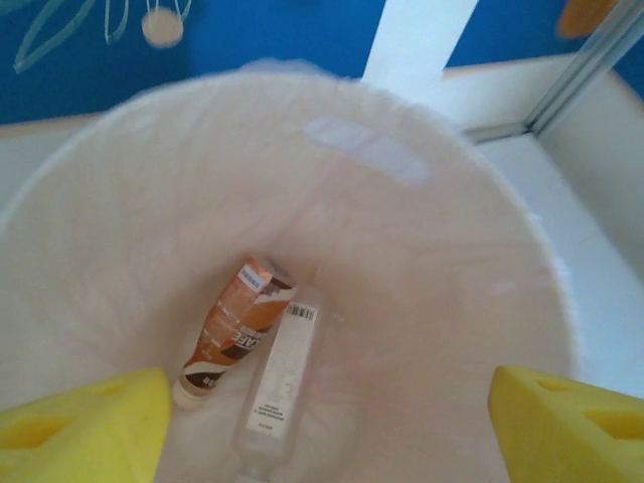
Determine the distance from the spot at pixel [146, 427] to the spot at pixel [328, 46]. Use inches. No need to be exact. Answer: Roughly 17in.
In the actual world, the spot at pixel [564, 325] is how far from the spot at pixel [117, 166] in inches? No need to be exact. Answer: Roughly 10in.
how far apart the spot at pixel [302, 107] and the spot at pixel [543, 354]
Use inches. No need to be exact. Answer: Roughly 8in.
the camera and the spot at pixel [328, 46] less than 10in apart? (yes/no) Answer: No.
